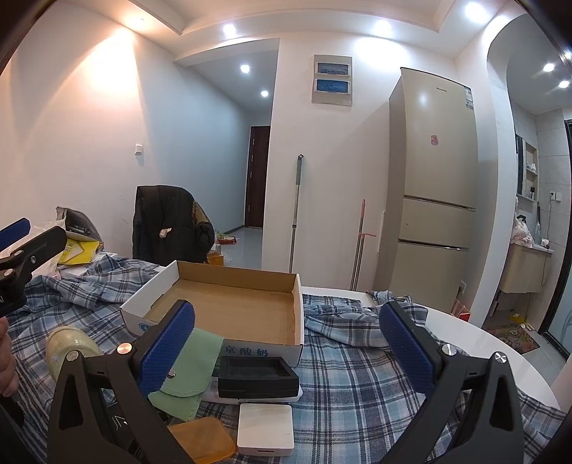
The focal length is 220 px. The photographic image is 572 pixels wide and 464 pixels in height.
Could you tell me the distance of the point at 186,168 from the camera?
8.148 feet

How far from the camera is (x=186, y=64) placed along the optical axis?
1.794m

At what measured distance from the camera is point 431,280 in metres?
1.099

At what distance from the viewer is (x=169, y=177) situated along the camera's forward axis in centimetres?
220.5

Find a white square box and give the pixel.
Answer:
[265, 428]

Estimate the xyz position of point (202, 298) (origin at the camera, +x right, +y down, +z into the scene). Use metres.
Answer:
(-0.141, 0.103, 0.349)

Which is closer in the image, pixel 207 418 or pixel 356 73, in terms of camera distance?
pixel 207 418

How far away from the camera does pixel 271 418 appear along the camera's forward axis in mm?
139

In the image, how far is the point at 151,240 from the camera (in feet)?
4.523

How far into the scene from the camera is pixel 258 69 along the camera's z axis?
2140mm

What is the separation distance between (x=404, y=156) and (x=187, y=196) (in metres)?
1.427

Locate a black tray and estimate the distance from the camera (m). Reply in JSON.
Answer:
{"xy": [257, 377], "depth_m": 0.157}

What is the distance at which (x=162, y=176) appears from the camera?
82.02 inches

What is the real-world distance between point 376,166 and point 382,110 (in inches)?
18.68

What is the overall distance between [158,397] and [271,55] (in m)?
2.731

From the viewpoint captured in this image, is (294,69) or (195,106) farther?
(195,106)

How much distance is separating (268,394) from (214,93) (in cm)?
354.2

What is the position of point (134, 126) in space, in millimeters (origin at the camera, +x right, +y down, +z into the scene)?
(-1410, -1049, 1502)

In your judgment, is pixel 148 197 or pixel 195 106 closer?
pixel 148 197
